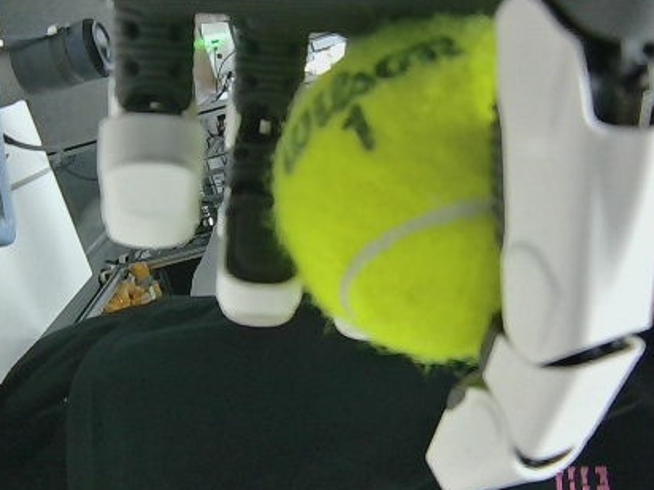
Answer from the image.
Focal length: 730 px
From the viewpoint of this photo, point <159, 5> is 115 millimetres away.
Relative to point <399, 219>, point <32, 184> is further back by 963 millimetres.
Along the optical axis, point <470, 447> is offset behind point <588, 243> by 42 millimetres.
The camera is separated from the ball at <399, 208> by 121 millimetres.
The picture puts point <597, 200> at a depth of 87 millimetres.
